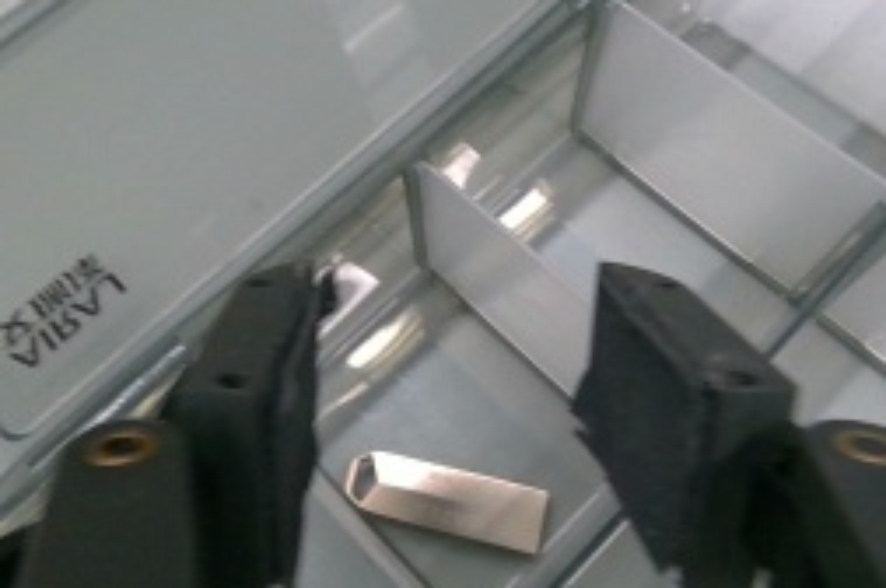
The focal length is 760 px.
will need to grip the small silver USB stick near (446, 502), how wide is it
1.2 cm
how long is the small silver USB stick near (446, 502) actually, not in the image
3.9 cm
